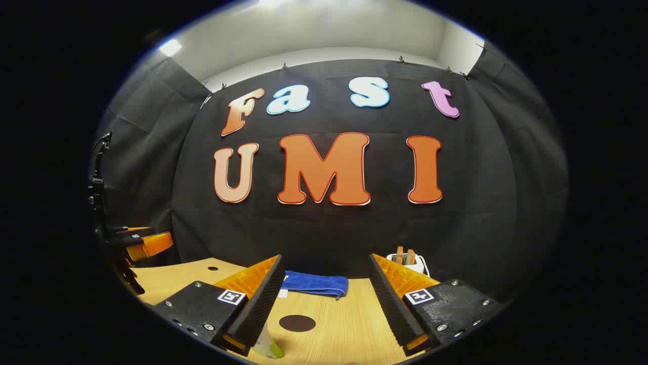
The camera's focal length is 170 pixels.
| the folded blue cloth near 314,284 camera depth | 0.48 m. |
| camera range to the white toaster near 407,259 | 0.41 m. |
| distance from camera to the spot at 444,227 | 0.49 m. |
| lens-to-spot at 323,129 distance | 0.63 m. |
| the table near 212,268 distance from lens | 0.51 m. |
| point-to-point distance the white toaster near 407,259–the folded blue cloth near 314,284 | 0.34 m. |
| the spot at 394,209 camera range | 0.54 m. |
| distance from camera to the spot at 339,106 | 0.64 m. |
